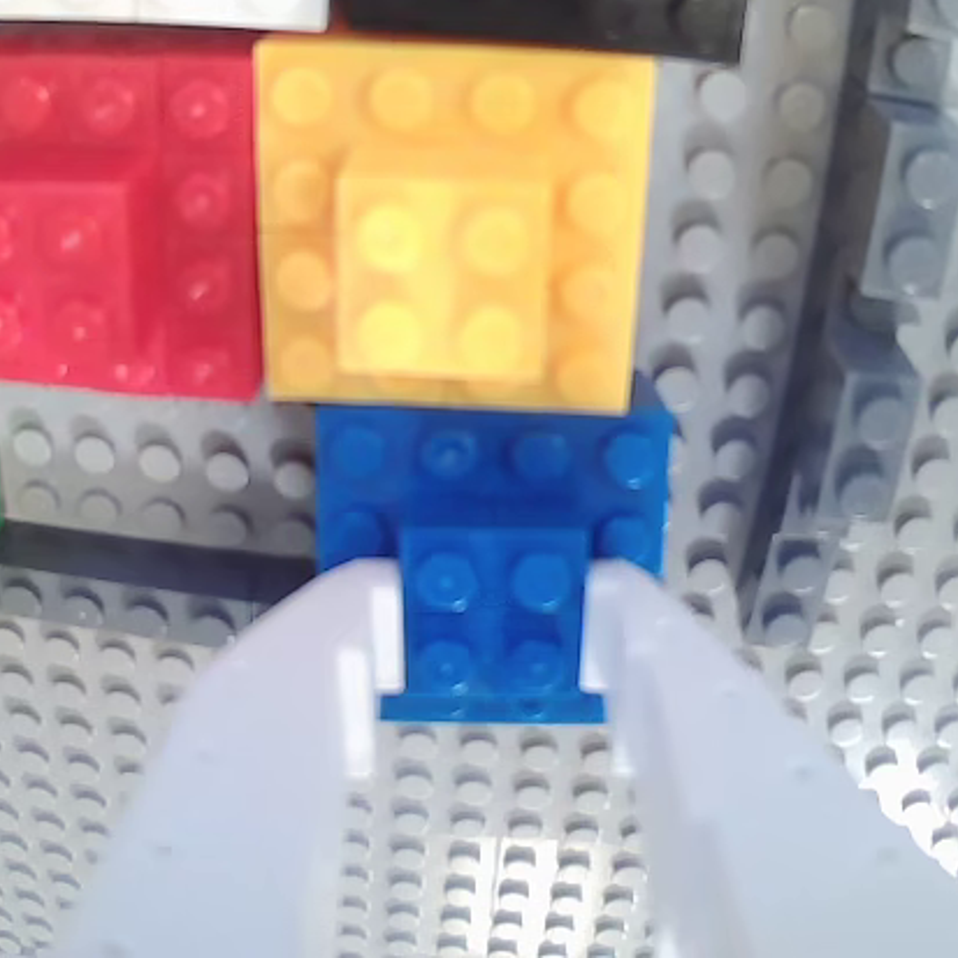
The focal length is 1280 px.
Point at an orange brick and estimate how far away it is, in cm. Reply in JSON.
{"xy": [453, 228], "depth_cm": 9.7}
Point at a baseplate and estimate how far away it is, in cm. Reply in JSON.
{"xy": [952, 613], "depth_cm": 14.7}
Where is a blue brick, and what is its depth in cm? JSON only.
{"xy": [492, 506], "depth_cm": 11.8}
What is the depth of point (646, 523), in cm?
12.1
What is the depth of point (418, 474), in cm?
12.0
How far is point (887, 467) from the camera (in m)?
0.116
